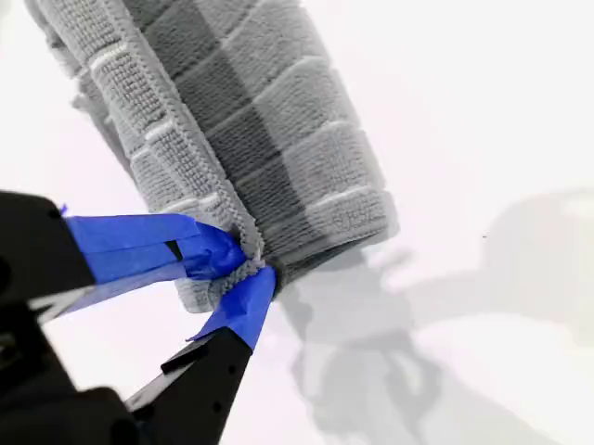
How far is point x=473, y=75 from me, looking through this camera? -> Around 143 millimetres
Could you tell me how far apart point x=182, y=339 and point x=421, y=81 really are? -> Around 166 millimetres
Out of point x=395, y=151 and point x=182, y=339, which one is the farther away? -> Point x=182, y=339
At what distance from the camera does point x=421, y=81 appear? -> Around 149 millimetres
